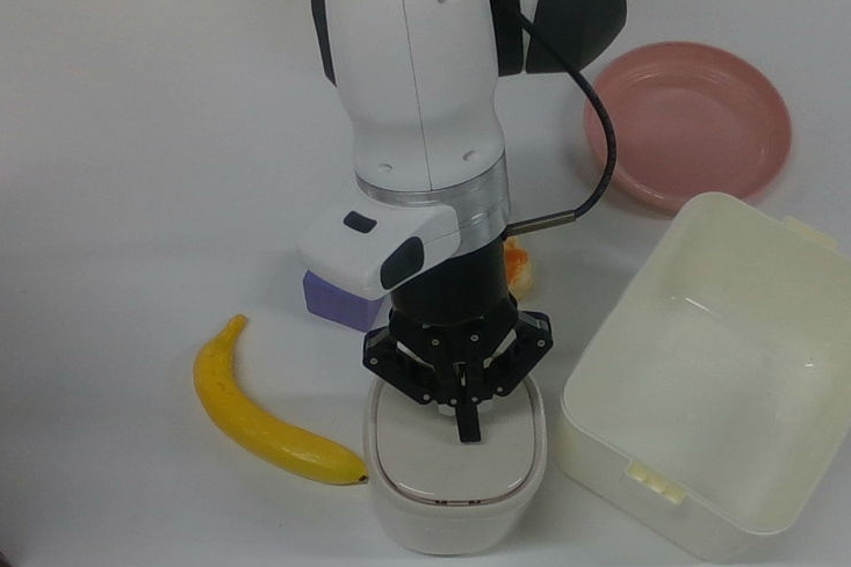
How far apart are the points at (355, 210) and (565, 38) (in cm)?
15.7
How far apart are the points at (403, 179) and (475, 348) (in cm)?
14.7
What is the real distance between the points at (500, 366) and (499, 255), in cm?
11.0
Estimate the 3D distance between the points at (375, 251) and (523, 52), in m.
0.153
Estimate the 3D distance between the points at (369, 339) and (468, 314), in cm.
9.2
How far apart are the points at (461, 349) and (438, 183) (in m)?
0.150
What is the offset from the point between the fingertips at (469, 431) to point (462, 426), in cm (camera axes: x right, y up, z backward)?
-0.6, 0.5, 1.9
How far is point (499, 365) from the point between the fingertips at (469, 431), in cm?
6.1
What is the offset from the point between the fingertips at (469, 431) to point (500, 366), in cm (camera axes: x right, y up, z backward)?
2.0, 4.7, 3.4
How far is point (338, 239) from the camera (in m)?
0.574
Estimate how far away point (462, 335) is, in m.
0.671
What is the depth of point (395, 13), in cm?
49.9
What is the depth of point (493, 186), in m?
0.580
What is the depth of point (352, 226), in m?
0.577
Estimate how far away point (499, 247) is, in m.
0.622
